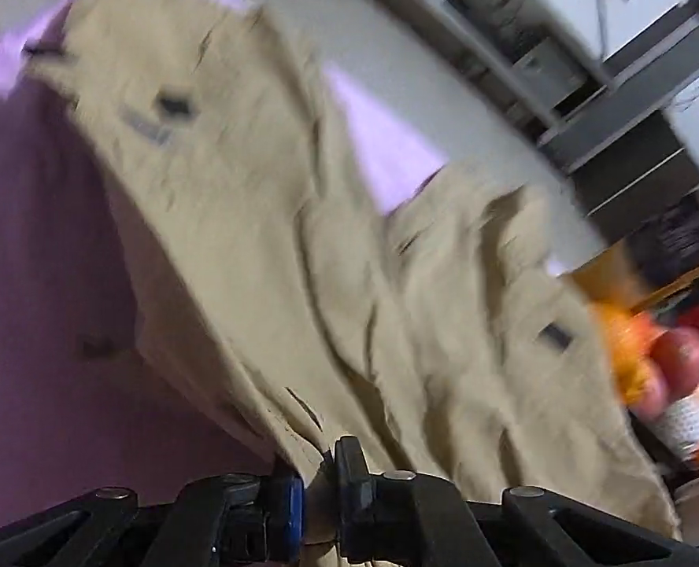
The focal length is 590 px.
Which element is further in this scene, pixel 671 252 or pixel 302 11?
pixel 302 11

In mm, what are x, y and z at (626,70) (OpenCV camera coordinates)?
(1207, -936, 2219)

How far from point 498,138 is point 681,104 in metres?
1.004

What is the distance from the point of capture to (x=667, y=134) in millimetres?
2229

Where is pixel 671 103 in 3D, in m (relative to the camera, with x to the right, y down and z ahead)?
(1.500, -0.852, 2.334)

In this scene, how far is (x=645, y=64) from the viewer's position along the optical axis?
2.158 m

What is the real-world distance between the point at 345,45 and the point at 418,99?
30.8 cm

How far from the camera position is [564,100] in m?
2.371

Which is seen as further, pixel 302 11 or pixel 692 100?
pixel 692 100

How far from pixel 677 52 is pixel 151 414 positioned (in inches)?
101.95

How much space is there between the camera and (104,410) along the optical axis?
24.9 cm

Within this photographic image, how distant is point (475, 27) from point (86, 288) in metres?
2.298

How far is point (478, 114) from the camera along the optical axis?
219.5 centimetres

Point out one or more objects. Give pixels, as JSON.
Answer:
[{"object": "khaki trousers", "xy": [323, 246]}]

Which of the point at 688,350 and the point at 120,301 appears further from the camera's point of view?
the point at 688,350

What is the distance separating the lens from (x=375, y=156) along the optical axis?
1.856 ft

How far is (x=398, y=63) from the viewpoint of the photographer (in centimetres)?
191.7

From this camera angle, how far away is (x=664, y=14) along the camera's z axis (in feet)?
7.013
